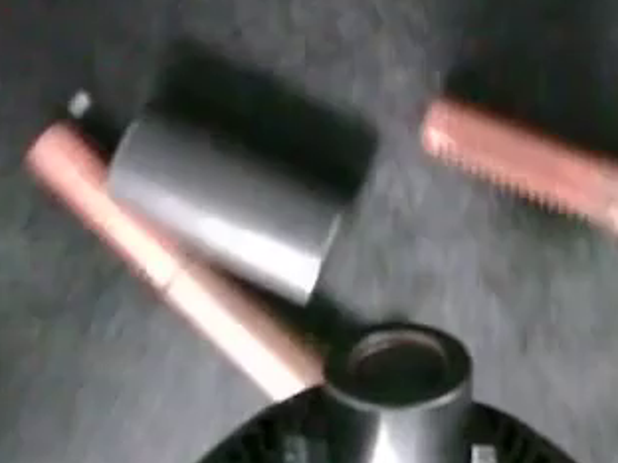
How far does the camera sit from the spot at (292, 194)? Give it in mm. ~154 mm.
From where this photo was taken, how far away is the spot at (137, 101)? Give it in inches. ~6.2 in.
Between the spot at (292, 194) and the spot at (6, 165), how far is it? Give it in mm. ~53 mm.
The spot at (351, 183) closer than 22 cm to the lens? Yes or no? Yes.
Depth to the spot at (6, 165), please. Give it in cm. ~17.0 cm.
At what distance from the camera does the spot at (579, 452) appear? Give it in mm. ~174 mm.
